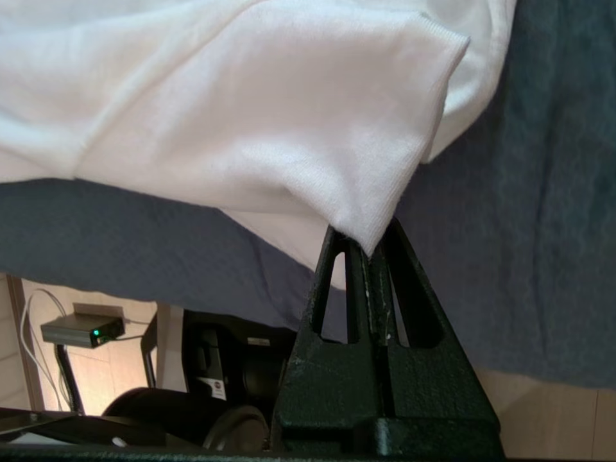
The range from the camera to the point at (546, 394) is 0.729 m.
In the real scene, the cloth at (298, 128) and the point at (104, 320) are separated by 1.259 m, point to point.
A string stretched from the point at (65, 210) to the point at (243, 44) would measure 0.207 m.
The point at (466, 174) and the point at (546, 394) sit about 0.756 m from each other.
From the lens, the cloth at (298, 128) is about 0.136 m away.
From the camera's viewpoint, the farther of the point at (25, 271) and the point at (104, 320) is the point at (104, 320).
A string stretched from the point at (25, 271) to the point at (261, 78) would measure 0.323 m.
